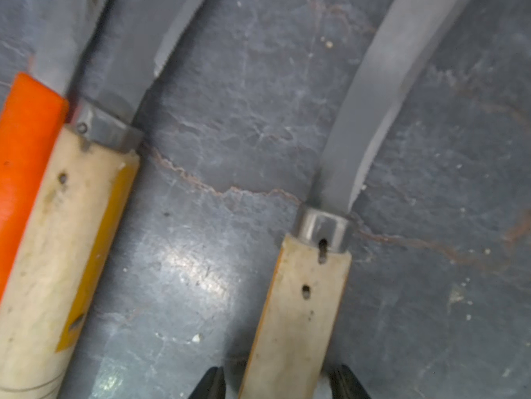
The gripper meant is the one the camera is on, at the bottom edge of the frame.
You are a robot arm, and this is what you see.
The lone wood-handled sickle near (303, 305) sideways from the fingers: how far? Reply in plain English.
The side-to-side move that centers the gripper on the lone wood-handled sickle near (303, 305) is 0.006 m to the right.
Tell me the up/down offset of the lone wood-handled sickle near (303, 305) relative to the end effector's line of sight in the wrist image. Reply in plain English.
For the arm to point straight at the lone wood-handled sickle near (303, 305), its up/down shift in the gripper's own frame is 0.039 m up.
